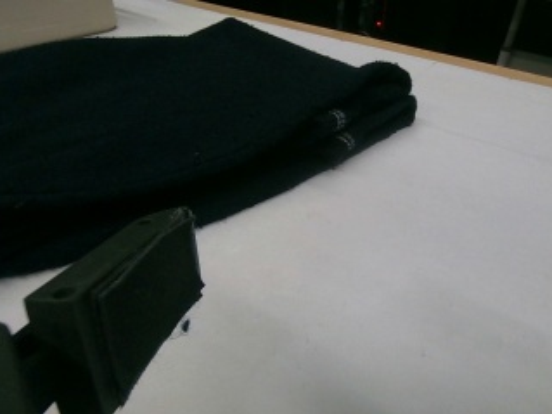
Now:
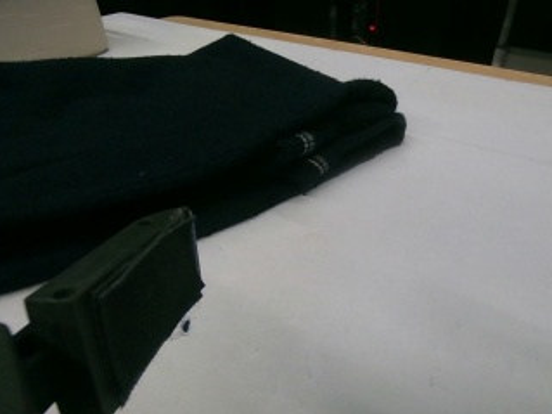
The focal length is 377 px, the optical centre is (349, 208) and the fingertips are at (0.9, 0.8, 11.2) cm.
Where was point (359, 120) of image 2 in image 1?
[379, 101]
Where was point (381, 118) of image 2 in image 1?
[397, 100]
